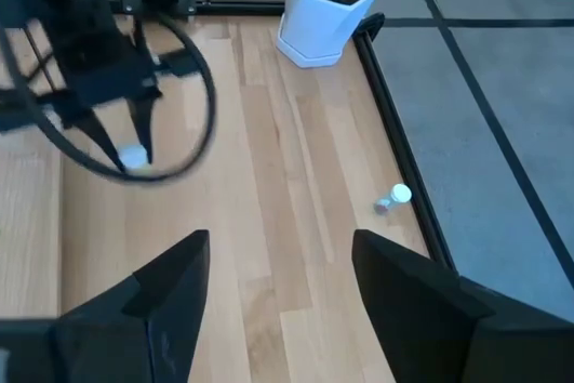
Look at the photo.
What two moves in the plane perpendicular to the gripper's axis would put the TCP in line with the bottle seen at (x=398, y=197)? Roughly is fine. It's 0.20 metres to the right and 0.13 metres down in the gripper's frame.
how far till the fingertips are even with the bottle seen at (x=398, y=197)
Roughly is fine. Around 0.35 metres forward.
